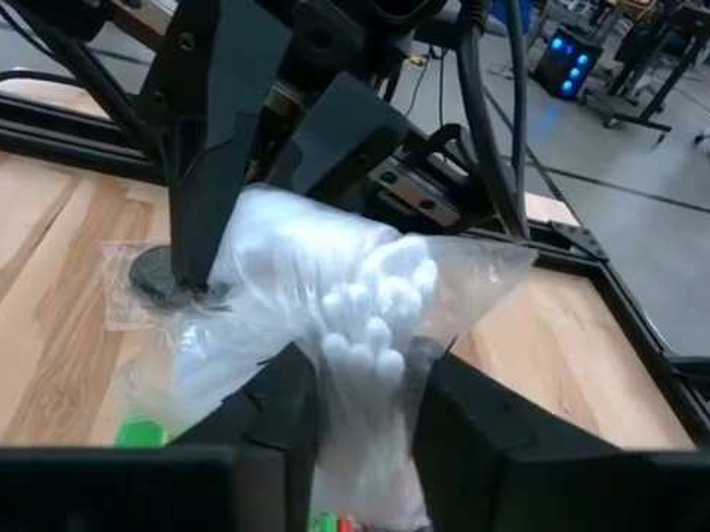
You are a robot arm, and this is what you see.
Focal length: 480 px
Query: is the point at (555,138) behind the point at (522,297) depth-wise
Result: yep
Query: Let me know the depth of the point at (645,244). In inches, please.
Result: 116.2 inches
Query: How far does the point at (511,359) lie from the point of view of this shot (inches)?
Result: 17.9 inches
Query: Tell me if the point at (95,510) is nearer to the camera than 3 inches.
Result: yep
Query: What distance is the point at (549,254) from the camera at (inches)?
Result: 23.3 inches
